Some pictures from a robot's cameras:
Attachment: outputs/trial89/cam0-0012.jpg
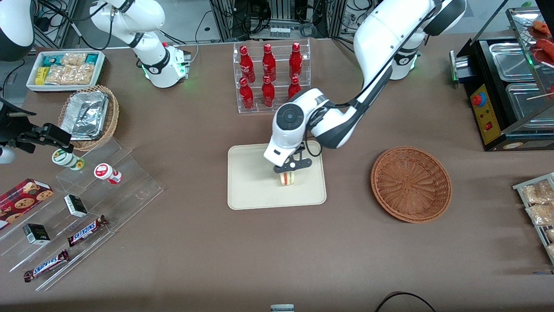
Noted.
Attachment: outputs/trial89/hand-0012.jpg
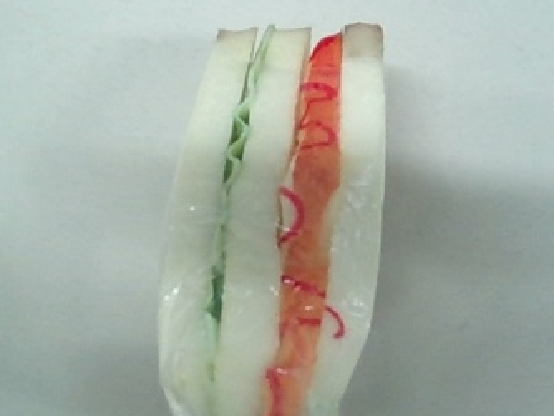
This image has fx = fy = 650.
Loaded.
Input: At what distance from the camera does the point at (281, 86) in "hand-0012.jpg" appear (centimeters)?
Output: 16.4
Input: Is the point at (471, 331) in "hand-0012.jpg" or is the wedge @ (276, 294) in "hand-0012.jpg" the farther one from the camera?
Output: point at (471, 331) in "hand-0012.jpg"
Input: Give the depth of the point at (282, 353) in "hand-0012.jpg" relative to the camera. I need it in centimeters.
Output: 12.9
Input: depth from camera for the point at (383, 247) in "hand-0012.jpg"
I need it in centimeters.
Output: 24.1
